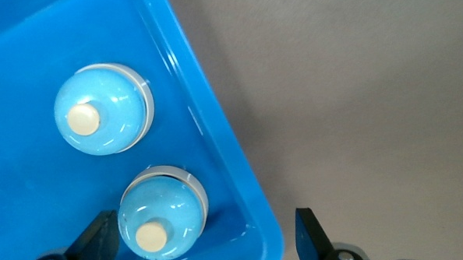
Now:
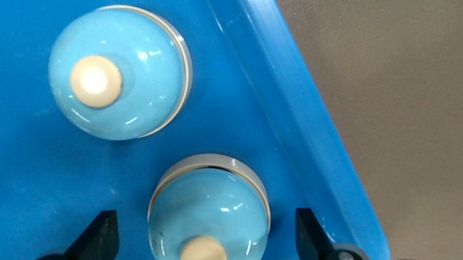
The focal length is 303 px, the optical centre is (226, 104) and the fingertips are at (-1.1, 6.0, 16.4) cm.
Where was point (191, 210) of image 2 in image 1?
[147, 204]
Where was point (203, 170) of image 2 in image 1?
[158, 177]
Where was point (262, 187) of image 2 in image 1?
[202, 191]
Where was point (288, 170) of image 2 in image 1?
[222, 179]
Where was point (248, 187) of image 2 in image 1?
[189, 190]
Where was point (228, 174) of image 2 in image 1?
[175, 181]
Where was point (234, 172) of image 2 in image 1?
[180, 179]
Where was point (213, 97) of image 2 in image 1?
[169, 124]
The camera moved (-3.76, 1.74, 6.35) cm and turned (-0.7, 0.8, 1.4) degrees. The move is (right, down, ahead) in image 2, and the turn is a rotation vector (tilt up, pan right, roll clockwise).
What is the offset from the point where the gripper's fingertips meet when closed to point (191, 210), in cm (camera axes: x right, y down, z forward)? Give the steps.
Match in image 1: (147, 204)
Lens distortion: small
With the camera's turn undone = (147, 204) rotated by (0.7, -0.8, -1.4) degrees = (145, 202)
Shift in x = 145 - 191 = -46 px
Pixels from centre = 145 - 226 = -81 px
Depth = (focal length · move right - pixels from centre · move ahead) / shift = (303 · (-3.76) - (-81) · 6.35) / (-46) = (-1139.28 - (-514.35)) / (-46) = -624.93 / (-46) = 13.6 cm
Right of the camera = (x - centre x) · depth / focal length = (191 - 226) · 13.6 / 303 = -1.6 cm
Down from the camera = (y - centre y) · depth / focal length = (210 - 104) · 13.6 / 303 = 4.8 cm
Offset = (right, down, depth) - fingertips = (-1.6, 4.8, 13.6) - (-1.1, 6.0, 16.4) = (-0.5, -1.2, -2.8) cm
Between the fingers? maybe
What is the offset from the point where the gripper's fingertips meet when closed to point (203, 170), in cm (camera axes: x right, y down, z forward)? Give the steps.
Match in image 1: (158, 177)
Lens distortion: small
With the camera's turn undone = (158, 177) rotated by (0.7, -0.8, -1.4) degrees = (156, 175)
Shift in x = 156 - 203 = -47 px
Pixels from centre = 156 - 226 = -70 px
Depth = (focal length · move right - pixels from centre · move ahead) / shift = (303 · (-3.76) - (-70) · 6.35) / (-47) = (-1139.28 - (-444.5)) / (-47) = -694.78 / (-47) = 14.8 cm
Right of the camera = (x - centre x) · depth / focal length = (203 - 226) · 14.8 / 303 = -1.1 cm
Down from the camera = (y - centre y) · depth / focal length = (170 - 104) · 14.8 / 303 = 3.2 cm
Offset = (right, down, depth) - fingertips = (-1.1, 3.2, 14.8) - (-1.1, 6.0, 16.4) = (0.0, -2.8, -1.6) cm
Between the fingers? no
